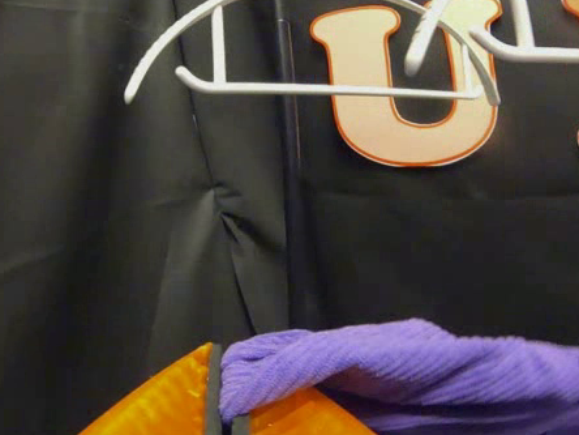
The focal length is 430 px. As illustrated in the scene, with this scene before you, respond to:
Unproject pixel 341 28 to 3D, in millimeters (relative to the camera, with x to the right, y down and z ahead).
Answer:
(100, -369, 657)

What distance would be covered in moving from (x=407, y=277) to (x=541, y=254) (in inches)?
10.15

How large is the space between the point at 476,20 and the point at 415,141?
0.862 ft

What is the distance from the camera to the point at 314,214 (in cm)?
80.4

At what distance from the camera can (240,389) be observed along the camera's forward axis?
0.353ft

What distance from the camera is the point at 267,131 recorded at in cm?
79.4

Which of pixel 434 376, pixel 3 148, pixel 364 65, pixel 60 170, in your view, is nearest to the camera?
pixel 434 376

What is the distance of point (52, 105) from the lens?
48.4cm

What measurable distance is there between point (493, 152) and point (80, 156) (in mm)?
657

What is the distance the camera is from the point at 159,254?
0.713 metres

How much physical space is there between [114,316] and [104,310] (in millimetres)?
24

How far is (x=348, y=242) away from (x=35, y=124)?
23.01 inches

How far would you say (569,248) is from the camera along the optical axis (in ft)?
2.040

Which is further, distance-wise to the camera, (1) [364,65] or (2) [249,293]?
(2) [249,293]

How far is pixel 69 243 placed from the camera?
1.689 ft

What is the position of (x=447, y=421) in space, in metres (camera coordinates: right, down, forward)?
(0.062, 0.089, 0.133)

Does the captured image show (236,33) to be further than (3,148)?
Yes

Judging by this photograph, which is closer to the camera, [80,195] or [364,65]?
[80,195]

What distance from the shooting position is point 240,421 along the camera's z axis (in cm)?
9.7

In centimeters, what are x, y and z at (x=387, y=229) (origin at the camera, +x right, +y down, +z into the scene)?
(18.1, 2.8, 75.2)

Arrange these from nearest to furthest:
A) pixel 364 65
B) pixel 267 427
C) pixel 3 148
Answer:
pixel 267 427, pixel 3 148, pixel 364 65

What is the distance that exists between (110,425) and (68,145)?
0.531 m

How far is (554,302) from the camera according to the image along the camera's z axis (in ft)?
2.140
